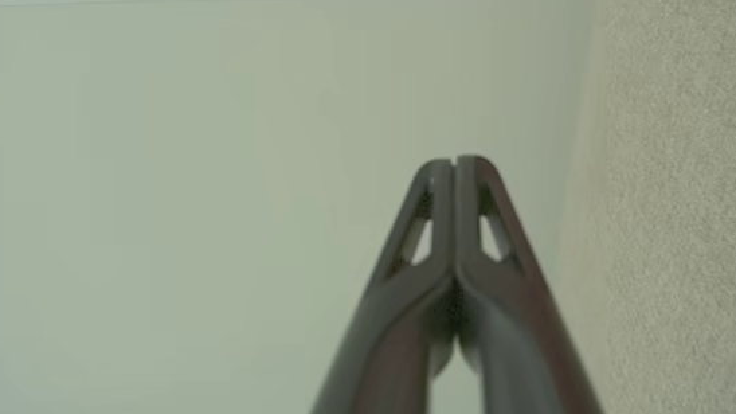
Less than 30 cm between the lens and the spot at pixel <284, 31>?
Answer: no
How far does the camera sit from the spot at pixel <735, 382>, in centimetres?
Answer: 23.7 cm
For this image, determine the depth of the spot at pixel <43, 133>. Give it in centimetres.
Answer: 70.6 cm
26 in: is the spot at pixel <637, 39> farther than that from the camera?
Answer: no
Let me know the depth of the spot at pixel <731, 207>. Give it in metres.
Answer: 0.229 m
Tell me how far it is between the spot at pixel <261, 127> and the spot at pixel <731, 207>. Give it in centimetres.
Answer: 55.0 cm
